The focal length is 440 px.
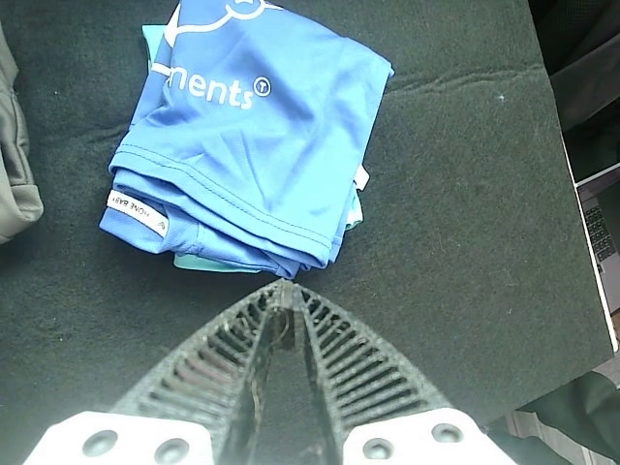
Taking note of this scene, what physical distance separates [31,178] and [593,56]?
61.2cm

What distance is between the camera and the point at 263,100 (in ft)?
1.016

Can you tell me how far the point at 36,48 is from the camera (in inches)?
11.81

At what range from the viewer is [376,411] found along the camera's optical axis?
8.5 cm

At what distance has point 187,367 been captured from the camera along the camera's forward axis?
9.5 centimetres

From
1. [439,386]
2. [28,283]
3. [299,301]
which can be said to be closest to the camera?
[299,301]

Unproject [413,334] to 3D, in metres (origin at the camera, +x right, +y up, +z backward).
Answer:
(0.092, -0.092, -0.378)

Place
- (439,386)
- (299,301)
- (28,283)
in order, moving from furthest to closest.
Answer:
(439,386), (28,283), (299,301)

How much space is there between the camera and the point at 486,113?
16.90 inches

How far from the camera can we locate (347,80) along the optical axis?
12.67 inches

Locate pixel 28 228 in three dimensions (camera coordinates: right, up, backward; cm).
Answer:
(-18.0, 0.0, -28.5)

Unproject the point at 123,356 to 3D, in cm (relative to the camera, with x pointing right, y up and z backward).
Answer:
(-12.3, -8.7, -29.6)

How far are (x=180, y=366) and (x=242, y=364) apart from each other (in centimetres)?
1.3

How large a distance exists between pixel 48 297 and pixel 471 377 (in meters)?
0.342

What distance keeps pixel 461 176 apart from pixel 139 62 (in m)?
0.291

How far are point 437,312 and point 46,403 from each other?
30.3 cm

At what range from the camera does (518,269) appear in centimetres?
42.3

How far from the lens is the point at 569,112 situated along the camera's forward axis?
0.605 m

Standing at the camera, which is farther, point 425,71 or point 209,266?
point 425,71

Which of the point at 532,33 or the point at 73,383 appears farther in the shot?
the point at 532,33

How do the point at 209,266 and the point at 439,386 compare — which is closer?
the point at 209,266

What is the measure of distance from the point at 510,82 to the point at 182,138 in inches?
13.28

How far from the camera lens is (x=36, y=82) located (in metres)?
0.298
